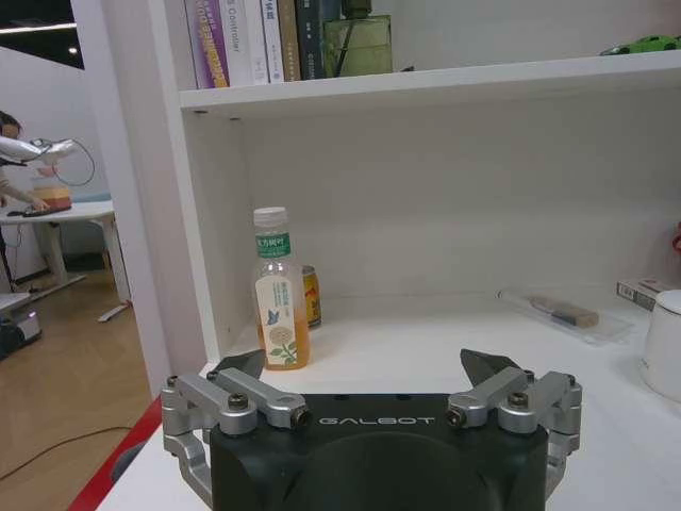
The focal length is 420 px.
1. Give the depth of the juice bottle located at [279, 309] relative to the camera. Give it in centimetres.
50.7 centimetres
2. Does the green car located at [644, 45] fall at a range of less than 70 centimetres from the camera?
yes
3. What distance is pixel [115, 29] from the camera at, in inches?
26.9 inches
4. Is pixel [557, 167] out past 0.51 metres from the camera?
yes
